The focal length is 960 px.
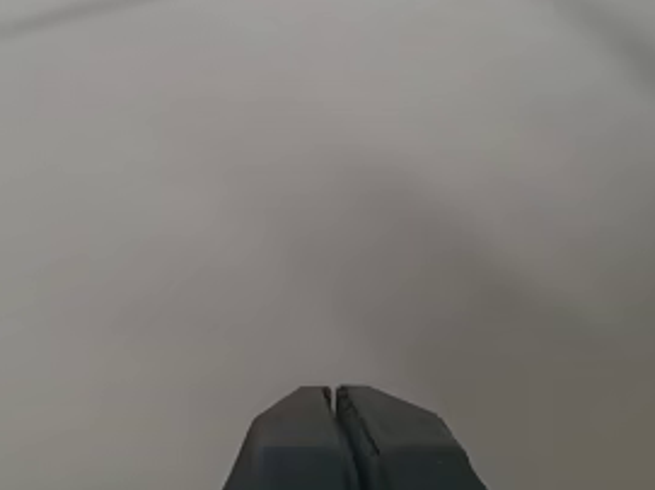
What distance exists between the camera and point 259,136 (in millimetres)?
169

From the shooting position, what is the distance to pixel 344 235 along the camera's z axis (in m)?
0.16

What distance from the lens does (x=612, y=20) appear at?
22.8 cm

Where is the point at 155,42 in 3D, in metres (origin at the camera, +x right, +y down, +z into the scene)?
(-0.032, -0.038, 0.180)

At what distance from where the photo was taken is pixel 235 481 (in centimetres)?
7.5

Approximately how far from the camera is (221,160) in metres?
0.16

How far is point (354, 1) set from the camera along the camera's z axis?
20.5 cm

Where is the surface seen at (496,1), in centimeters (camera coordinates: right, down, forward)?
(3.7, -5.3, 22.0)

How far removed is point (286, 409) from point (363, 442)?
0.01m

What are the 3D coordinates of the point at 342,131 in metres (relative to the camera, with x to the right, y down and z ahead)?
(0.002, -0.020, 0.176)

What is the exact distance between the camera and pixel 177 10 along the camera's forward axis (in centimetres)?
18.9

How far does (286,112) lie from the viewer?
176 mm

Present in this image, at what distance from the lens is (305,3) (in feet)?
0.66
